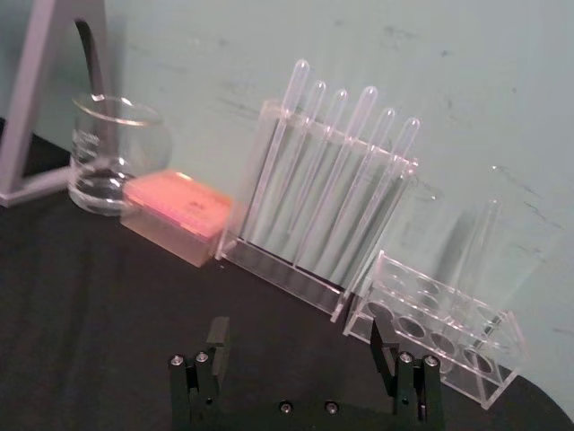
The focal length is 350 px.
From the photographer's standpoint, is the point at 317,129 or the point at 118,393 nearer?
the point at 118,393

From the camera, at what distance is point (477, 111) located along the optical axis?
335mm

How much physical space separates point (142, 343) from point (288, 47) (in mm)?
320

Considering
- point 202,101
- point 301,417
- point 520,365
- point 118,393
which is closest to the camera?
point 301,417

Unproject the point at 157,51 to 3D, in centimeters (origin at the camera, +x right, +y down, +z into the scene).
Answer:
(-15.5, -20.0, 42.7)

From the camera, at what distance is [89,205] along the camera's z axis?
0.401 m

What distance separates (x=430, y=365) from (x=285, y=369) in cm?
19.6

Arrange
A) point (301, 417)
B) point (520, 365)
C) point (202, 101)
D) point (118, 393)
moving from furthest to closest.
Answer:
point (202, 101), point (520, 365), point (118, 393), point (301, 417)

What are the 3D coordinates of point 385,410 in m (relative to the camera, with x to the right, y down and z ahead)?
(0.087, 0.168, 0.302)

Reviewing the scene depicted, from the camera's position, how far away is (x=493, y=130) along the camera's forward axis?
1.102ft

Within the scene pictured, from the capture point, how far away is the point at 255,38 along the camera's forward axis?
384 millimetres

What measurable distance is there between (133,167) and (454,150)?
345 millimetres

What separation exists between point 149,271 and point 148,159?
137 millimetres

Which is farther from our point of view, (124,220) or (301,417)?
(124,220)

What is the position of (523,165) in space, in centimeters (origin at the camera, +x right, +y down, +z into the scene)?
(23.0, -4.8, 33.8)

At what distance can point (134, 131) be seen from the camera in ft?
1.223

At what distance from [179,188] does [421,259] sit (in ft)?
0.964

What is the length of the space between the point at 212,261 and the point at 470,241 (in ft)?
0.936

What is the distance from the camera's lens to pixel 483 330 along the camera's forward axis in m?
0.402

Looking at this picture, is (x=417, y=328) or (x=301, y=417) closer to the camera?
(x=301, y=417)

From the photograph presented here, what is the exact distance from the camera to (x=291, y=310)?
14.85 inches

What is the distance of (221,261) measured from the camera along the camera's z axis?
0.409m

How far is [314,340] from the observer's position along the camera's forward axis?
1.142 feet
